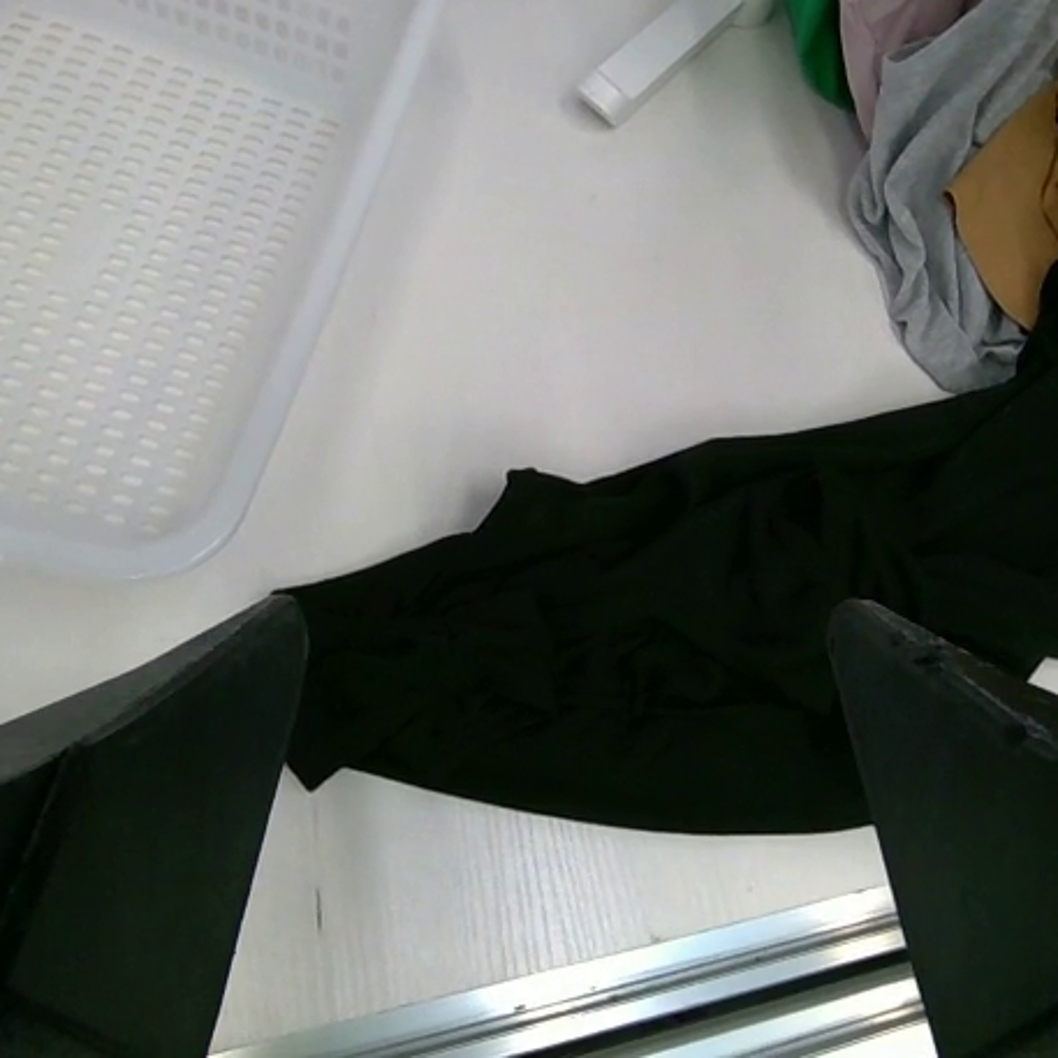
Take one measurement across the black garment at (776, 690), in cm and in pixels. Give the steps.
Real size ≈ 19.1 cm
Edge pixels: (684, 451), (829, 827)
Size in the image = √((829 − 684)² + (827 − 451)²) = 403 px
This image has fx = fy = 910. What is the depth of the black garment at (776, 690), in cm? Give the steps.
Distance from the camera = focal length × real size / size in the image = 910 × 19.1 / 403 = 43.1 cm
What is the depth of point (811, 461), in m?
0.466
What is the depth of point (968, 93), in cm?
47.5
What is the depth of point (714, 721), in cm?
41.9
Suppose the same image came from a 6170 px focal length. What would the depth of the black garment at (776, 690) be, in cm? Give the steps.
Distance from the camera = focal length × real size / size in the image = 6170 × 19.1 / 403 = 292.4 cm
